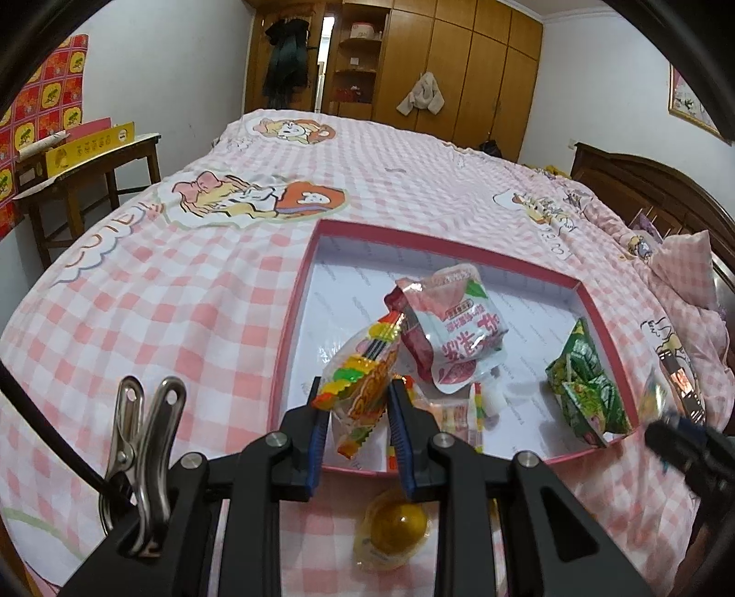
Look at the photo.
Please compute the straight-line distance between the striped candy packet located at (363, 391) and the red tray located at (294, 317).
Answer: 7.5 cm
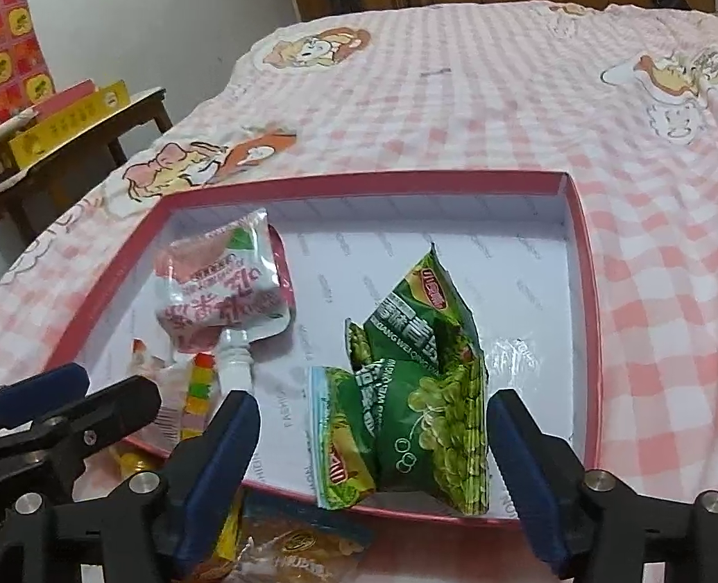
Please compute the straight-line distance between point (76, 22) and the red tray located at (586, 265).
Answer: 194.6 cm
